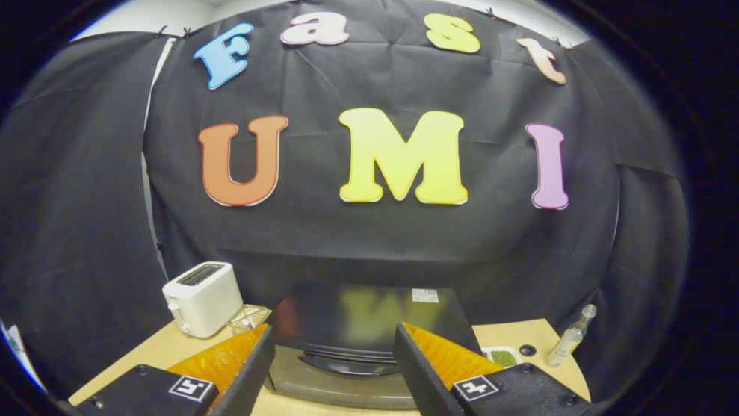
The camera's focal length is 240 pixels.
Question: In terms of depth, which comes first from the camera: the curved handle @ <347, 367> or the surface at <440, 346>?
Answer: The surface at <440, 346> is nearer.

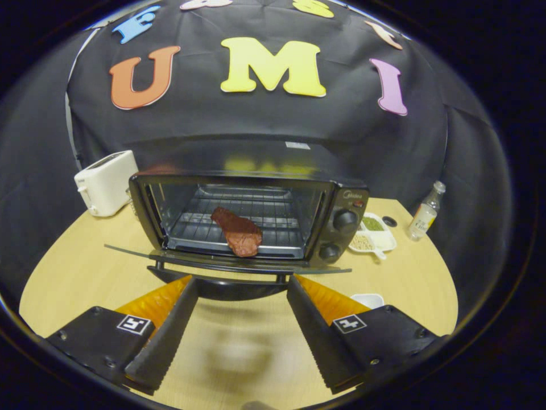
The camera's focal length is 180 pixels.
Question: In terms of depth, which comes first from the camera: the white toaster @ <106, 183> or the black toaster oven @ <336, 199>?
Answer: The black toaster oven is nearer.

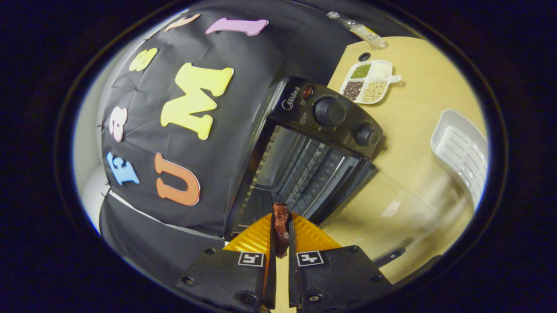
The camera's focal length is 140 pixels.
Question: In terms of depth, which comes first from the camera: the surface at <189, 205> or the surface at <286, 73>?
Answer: The surface at <286, 73> is nearer.

